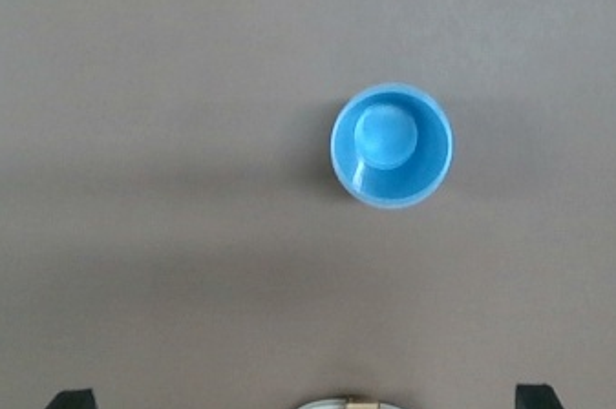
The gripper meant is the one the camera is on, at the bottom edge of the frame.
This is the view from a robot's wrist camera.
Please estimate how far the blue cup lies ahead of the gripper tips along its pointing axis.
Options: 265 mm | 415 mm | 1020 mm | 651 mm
415 mm
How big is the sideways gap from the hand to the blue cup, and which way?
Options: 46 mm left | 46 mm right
46 mm right
